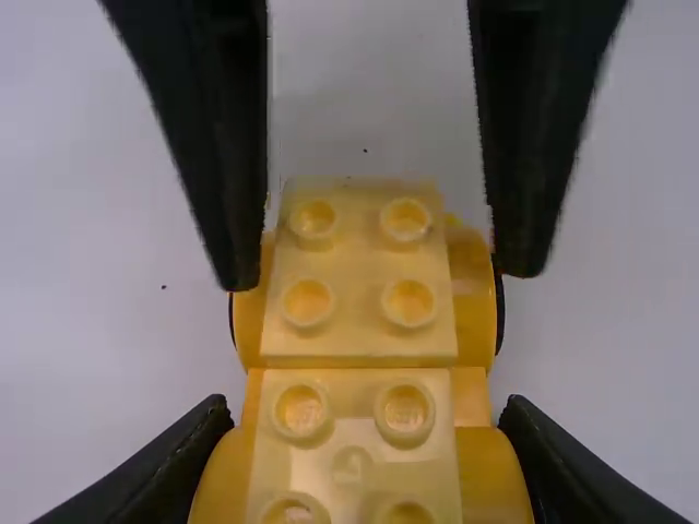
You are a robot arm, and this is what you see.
Which direction along each gripper axis, and how far, to get the fingertips on the yellow taxi at 359,337 in mm?
Answer:
Left 0 millimeters, up 30 millimeters, back 11 millimeters
